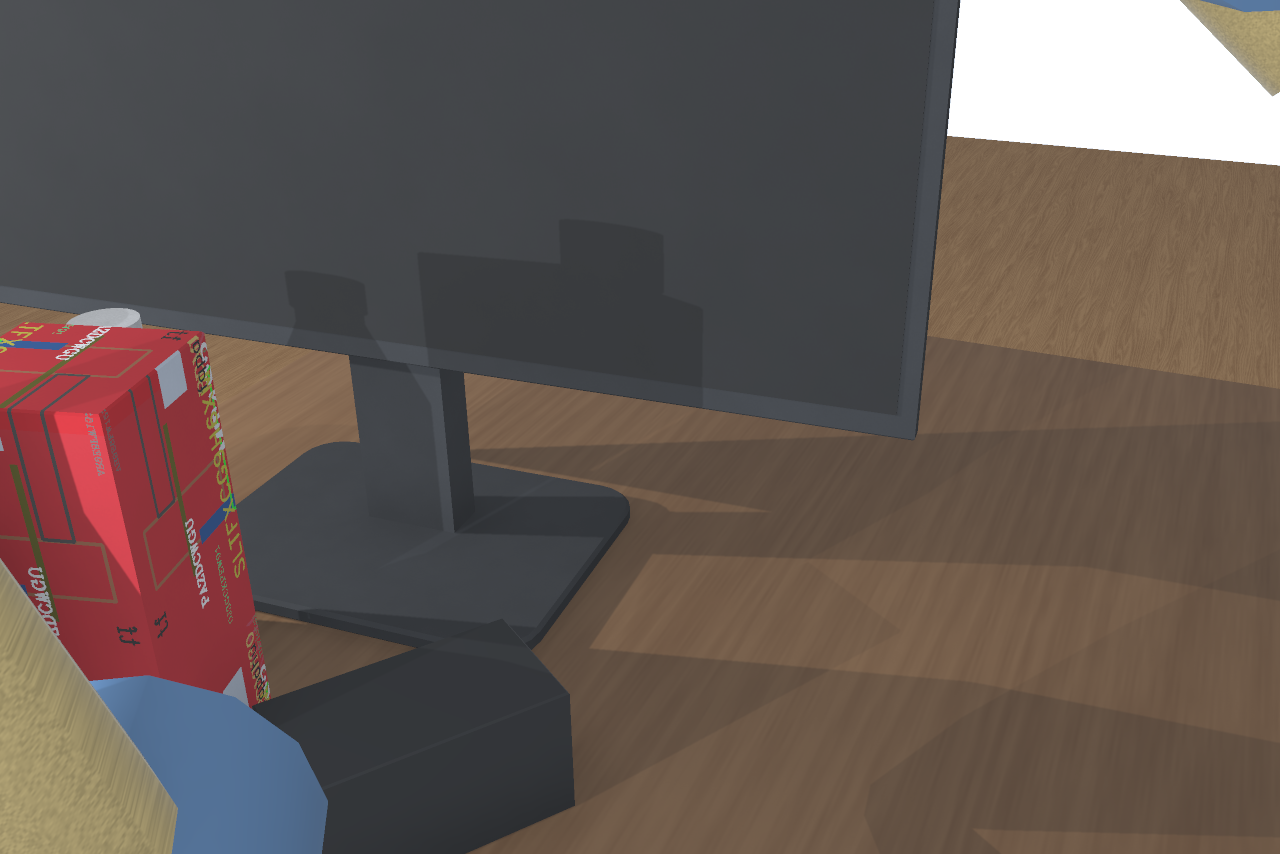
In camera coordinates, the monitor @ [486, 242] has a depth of 59.5 cm.
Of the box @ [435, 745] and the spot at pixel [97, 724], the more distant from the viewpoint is the box @ [435, 745].
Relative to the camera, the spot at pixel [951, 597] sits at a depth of 65.0 cm.
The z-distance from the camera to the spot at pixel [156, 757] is 28.2 cm.
